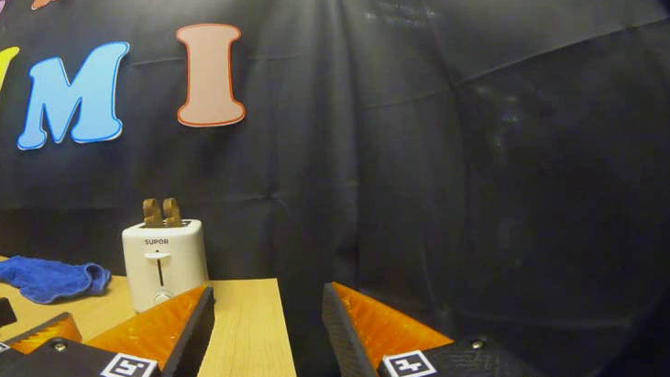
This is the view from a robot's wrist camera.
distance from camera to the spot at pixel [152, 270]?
~328 mm
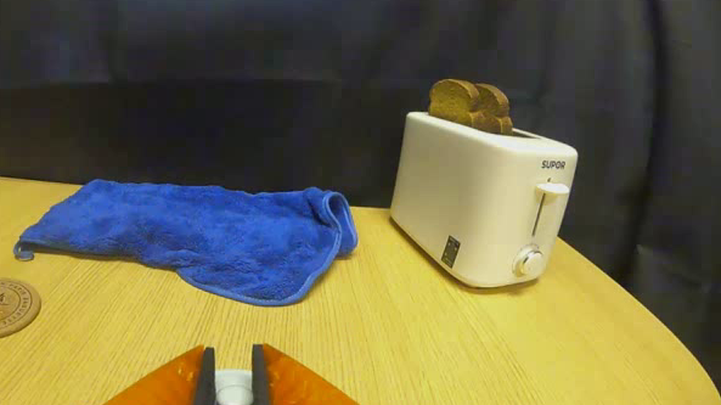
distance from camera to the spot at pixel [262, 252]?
~366 mm
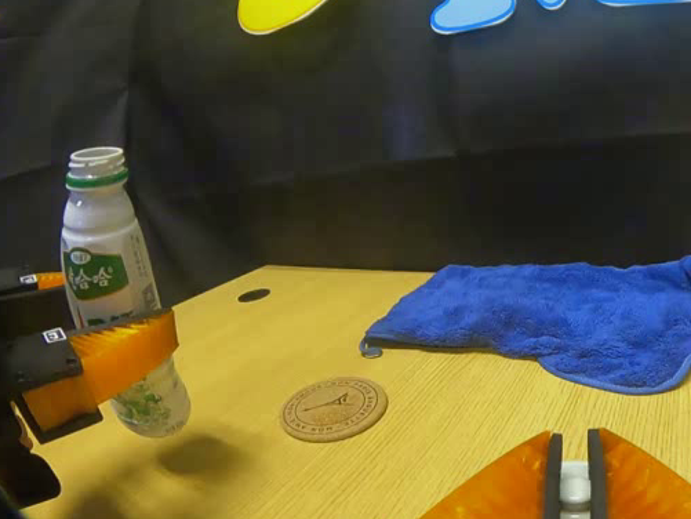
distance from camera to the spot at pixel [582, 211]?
~481 mm
